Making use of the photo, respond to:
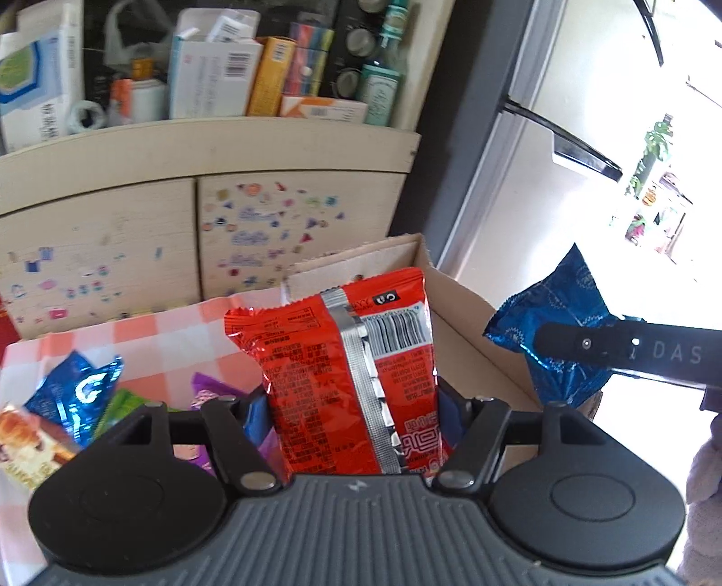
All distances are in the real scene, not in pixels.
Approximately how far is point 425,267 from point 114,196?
0.361 metres

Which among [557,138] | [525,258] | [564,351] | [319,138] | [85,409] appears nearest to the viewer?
[564,351]

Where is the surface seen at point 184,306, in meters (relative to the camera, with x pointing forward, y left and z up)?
(0.373, 0.211, -0.005)

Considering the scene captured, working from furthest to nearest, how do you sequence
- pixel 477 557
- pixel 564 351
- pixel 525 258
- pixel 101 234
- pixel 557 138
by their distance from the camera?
1. pixel 525 258
2. pixel 557 138
3. pixel 101 234
4. pixel 564 351
5. pixel 477 557

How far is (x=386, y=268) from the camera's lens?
0.395 m

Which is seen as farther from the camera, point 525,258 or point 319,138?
point 525,258

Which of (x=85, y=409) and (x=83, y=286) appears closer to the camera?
(x=85, y=409)

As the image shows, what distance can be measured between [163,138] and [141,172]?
0.039m

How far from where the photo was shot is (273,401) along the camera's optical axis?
0.390 ft

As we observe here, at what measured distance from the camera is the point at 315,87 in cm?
35.2

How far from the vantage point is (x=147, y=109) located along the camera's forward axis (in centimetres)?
23.1

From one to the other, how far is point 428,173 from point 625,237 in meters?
3.026

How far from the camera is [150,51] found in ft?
0.755

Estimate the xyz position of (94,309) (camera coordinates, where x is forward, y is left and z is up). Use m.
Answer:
(0.303, 0.304, -0.007)

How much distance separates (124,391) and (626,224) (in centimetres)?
317.6

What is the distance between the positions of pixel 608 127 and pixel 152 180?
686 mm

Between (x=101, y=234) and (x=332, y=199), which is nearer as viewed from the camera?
(x=101, y=234)

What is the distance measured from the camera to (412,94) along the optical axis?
1.175 ft

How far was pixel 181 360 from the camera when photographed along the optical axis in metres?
0.301

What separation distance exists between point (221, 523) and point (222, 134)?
1.037 ft

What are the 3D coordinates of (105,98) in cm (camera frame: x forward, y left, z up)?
(21.5, 25.0, 20.3)

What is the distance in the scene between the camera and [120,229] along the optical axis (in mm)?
270

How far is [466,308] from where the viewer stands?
381 mm
